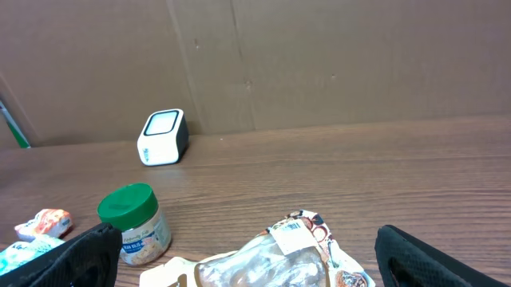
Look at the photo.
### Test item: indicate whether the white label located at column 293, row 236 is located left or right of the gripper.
right

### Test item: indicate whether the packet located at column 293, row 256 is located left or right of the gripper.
right

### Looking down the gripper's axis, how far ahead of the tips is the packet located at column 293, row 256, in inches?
4.7 in

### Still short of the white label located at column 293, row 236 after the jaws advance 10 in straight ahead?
no

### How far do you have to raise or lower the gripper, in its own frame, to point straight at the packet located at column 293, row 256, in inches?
down by 5.6 in

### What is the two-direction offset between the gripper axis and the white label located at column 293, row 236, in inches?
right by 1.7 in, then down by 5.5 in

